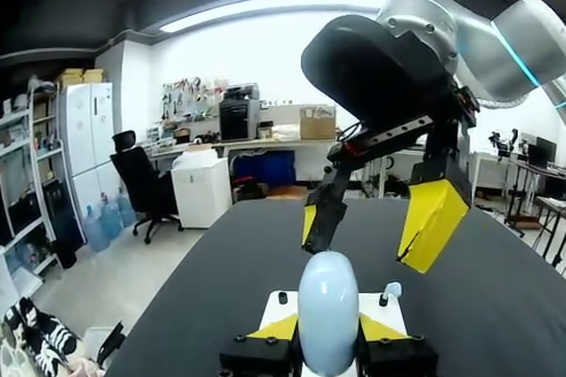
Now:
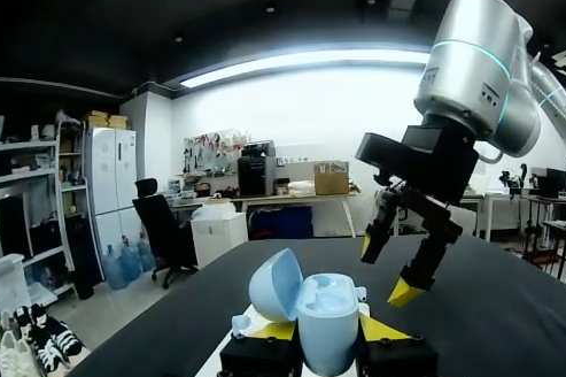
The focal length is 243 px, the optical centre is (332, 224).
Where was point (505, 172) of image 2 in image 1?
[496, 134]
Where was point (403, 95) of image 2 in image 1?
hidden
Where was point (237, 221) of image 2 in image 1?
[218, 167]
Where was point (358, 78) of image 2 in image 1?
hidden
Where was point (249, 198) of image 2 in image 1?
[231, 142]
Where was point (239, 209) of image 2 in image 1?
[220, 155]
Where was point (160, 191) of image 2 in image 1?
[138, 142]
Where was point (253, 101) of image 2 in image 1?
[237, 43]
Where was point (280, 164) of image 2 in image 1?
[264, 107]
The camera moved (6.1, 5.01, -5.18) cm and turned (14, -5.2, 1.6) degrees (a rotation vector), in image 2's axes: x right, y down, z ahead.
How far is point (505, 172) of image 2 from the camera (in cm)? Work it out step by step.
In image 1: (496, 134)
Lens distortion: too large to triangulate
Depth ≈ 242.5 cm
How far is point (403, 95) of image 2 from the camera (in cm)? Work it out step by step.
In image 1: hidden, so can't triangulate
Depth ≈ 279.2 cm
